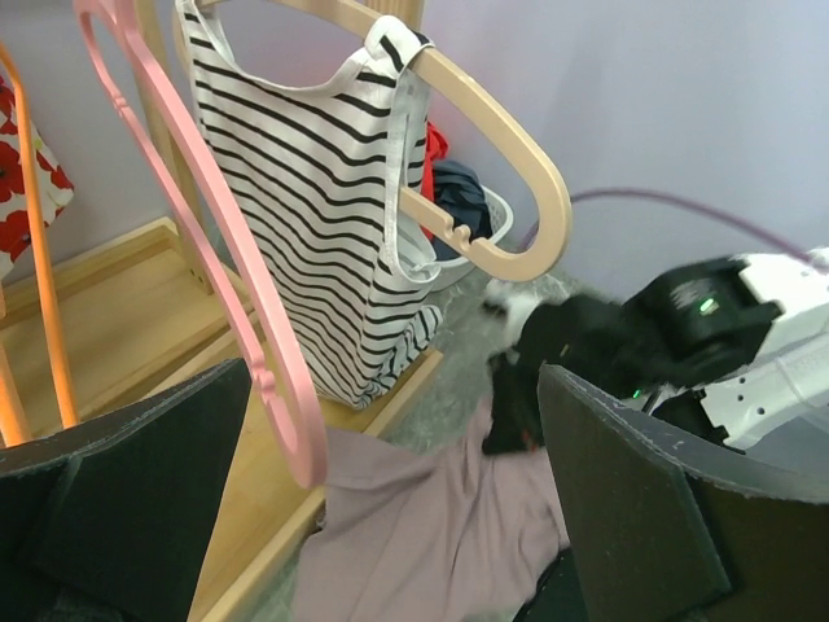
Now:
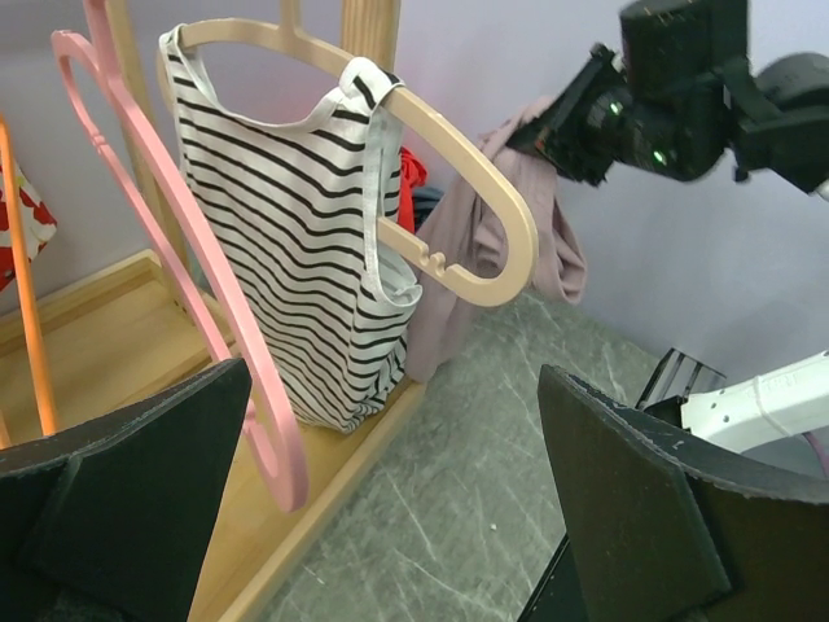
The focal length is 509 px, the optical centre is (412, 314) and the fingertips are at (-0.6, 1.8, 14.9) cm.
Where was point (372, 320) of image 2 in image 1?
[387, 295]
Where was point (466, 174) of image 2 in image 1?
[498, 142]
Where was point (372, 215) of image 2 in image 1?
[394, 185]
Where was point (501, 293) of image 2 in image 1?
[529, 269]
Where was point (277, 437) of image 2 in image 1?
[294, 409]
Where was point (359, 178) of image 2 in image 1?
[383, 145]
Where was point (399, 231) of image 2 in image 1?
[423, 202]
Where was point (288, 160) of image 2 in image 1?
[308, 125]
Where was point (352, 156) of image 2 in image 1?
[377, 121]
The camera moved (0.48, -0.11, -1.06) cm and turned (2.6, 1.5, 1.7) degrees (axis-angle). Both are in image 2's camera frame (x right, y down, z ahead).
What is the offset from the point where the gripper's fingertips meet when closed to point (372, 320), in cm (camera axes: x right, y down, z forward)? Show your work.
Same point in image 1: (387, 295)
Lens distortion: small
With the camera's turn undone = (387, 295) rotated by (-2.6, -1.5, -1.7) degrees = (373, 319)
Disparity in x = 373 − 372 = 1 px, too small to triangulate
Estimated depth ≈ 38.8 cm
Right of the camera = (x − centre x) × depth / focal length = (372 − 412) × 38.8 / 509 = -3.0 cm
Down from the camera = (y − centre y) × depth / focal length = (320 − 314) × 38.8 / 509 = 0.5 cm
From the fingertips = (right, down, depth) − fingertips = (-3.0, 0.5, 38.8) − (-0.6, 1.8, 14.9) = (-2.4, -1.3, 23.9) cm
Between the fingers? no
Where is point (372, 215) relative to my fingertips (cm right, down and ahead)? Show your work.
Same point in image 1: (394, 185)
Lens distortion: small
With the camera's turn undone = (394, 185) rotated by (-2.6, -1.5, -1.7) degrees = (377, 210)
Disparity in x = 377 − 372 = 5 px, too small to triangulate
Estimated depth ≈ 34.3 cm
Right of the camera = (x − centre x) × depth / focal length = (372 − 412) × 34.3 / 509 = -2.7 cm
Down from the camera = (y − centre y) × depth / focal length = (215 − 314) × 34.3 / 509 = -6.7 cm
From the fingertips = (right, down, depth) − fingertips = (-2.7, -6.7, 34.3) − (-0.6, 1.8, 14.9) = (-2.1, -8.5, 19.4) cm
Between the fingers? no
